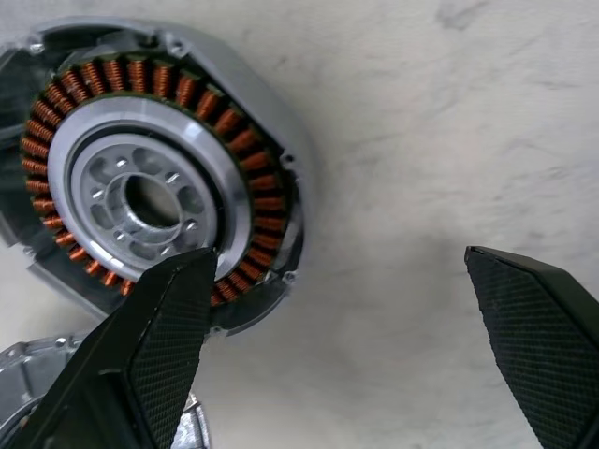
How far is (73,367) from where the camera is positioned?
0.177 ft

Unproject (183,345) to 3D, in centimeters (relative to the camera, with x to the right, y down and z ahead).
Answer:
(-2.4, 2.5, 7.6)

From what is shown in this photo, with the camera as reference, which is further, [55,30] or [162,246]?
[162,246]

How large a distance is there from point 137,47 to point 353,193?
6.0cm

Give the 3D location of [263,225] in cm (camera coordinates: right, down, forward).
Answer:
(-0.8, 0.0, 8.6)

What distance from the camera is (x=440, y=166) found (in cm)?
9.0

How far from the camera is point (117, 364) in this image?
5.3 cm

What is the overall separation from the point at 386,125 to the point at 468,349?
6.7 cm

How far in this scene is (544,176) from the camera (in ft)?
0.283

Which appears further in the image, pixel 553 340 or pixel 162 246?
pixel 162 246

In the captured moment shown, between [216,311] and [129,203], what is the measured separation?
0.036 metres

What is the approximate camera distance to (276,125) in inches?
2.96

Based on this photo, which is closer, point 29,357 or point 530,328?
point 530,328

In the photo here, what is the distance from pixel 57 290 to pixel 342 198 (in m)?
0.080

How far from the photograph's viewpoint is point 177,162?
0.263ft

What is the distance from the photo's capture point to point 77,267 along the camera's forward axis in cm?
10.2

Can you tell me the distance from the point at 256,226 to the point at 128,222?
0.035 m

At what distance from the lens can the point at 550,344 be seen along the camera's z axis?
6.4 cm

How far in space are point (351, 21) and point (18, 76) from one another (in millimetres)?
73

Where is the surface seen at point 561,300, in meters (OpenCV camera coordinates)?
(0.045, 0.013, 0.062)

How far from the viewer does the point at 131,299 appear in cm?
6.8
